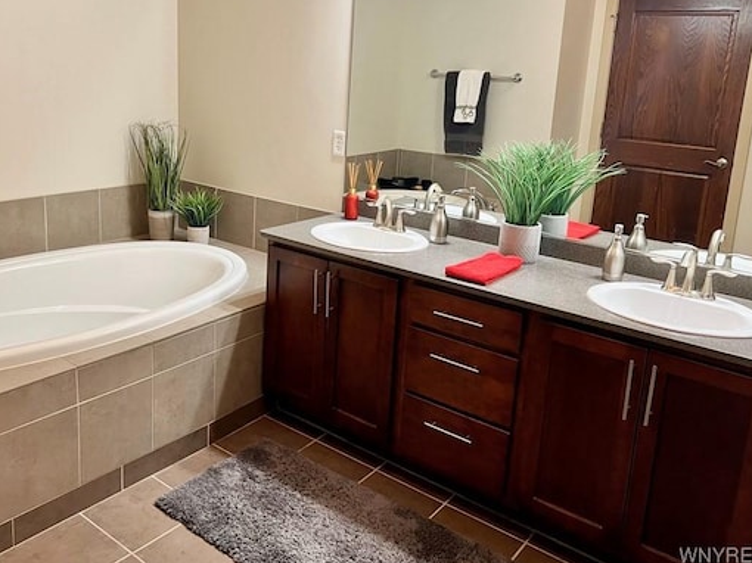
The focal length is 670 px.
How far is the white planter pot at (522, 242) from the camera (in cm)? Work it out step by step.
Edge pixels: (498, 242), (541, 242)
Real size ≈ 15.3 cm
Size in the image = 541 - 498 = 43 px
Depth = focal length × real size / size in the image = 670 × 15.3 / 43 = 238.4 cm
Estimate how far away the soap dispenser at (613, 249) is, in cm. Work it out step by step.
Edge pixels: (620, 224), (611, 281)
Real size ≈ 19.2 cm
Size in the image = √((620 - 611)² + (281 - 224)²) = 58 px
Depth = focal length × real size / size in the image = 670 × 19.2 / 58 = 221.8 cm
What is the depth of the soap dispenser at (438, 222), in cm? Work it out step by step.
Edge pixels: (440, 194), (438, 244)
Real size ≈ 19.6 cm
Size in the image = √((440 - 438)² + (244 - 194)²) = 50 px
Depth = focal length × real size / size in the image = 670 × 19.6 / 50 = 262.6 cm
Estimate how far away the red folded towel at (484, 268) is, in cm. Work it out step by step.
Edge pixels: (454, 279), (520, 257)
Real size ≈ 23.0 cm
Size in the image = √((520 - 454)² + (279 - 257)²) = 70 px
Depth = focal length × real size / size in the image = 670 × 23.0 / 70 = 220.1 cm
